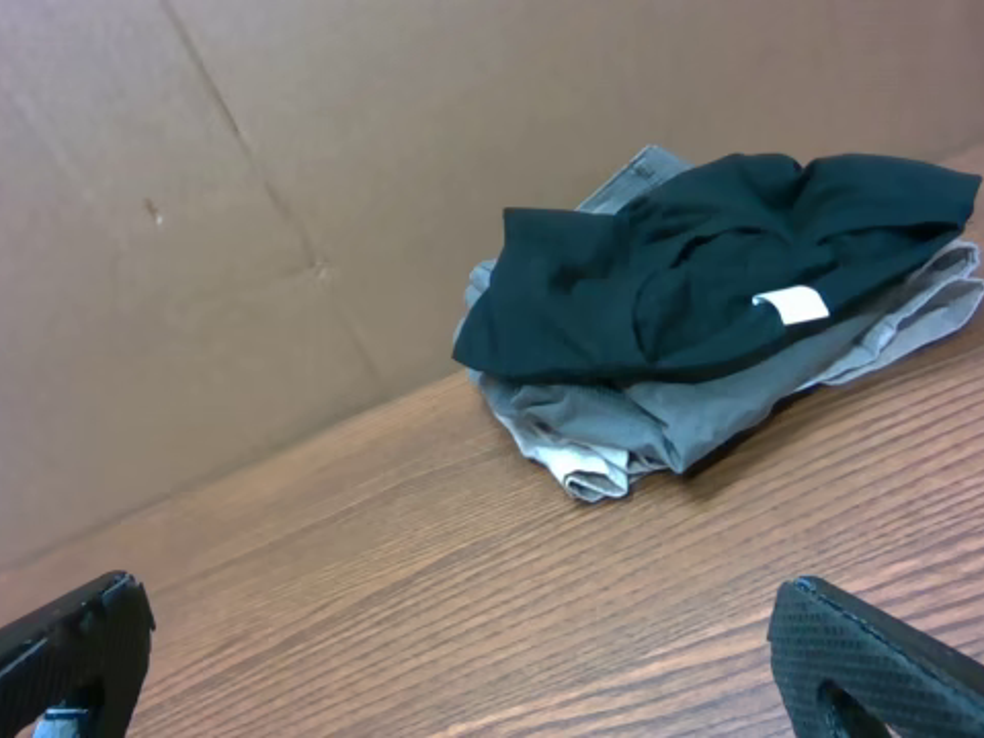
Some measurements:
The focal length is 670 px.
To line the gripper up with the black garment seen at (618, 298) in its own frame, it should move 9.1 centimetres to the right and 5.4 centimetres down.
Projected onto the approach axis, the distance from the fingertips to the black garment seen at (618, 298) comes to 30.0 centimetres.
